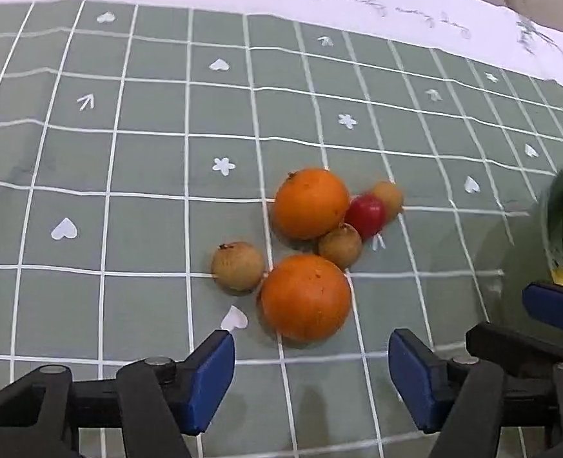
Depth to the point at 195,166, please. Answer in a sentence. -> I'd say 11.7 in.
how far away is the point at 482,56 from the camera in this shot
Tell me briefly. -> Approximately 18.5 in.
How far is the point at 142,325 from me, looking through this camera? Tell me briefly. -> 9.4 in from the camera.
